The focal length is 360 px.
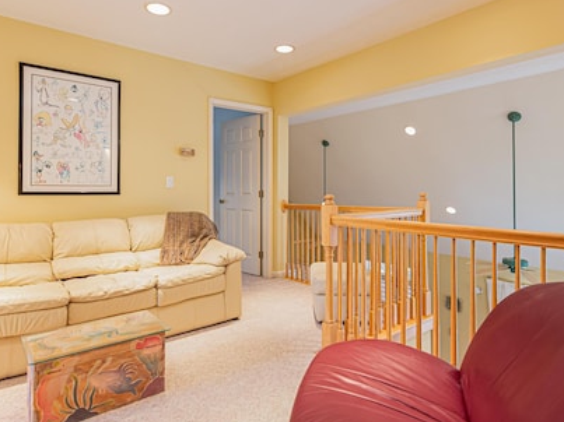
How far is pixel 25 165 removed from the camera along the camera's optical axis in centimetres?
286

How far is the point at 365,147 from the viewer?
4990 millimetres

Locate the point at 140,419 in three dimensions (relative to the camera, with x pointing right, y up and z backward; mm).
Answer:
(-712, -1043, -1786)

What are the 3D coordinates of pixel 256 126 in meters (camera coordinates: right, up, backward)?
(-0.34, 1.09, -4.55)

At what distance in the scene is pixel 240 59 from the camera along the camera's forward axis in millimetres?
3732

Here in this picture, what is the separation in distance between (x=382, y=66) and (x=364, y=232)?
1.90 metres

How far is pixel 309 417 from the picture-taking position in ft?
3.40

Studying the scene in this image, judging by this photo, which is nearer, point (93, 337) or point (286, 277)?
point (93, 337)

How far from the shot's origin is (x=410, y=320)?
8.77ft

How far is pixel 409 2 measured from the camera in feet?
8.49

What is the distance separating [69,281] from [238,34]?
243cm

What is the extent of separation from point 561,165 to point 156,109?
3.99 meters

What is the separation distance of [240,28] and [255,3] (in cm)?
44

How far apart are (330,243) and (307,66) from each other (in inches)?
98.2

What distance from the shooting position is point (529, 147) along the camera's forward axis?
11.7ft

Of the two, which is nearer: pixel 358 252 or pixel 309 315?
pixel 358 252

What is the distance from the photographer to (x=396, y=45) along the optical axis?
3161 millimetres

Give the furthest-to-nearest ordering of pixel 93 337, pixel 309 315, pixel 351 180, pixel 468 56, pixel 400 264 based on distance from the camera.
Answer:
pixel 351 180 → pixel 309 315 → pixel 468 56 → pixel 400 264 → pixel 93 337

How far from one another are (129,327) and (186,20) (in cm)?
235

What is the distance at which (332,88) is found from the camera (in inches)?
149

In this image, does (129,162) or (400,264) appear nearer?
(400,264)

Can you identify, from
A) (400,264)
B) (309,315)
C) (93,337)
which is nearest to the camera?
(93,337)

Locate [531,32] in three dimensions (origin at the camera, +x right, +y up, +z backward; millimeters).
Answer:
(1654, 1194, -2407)
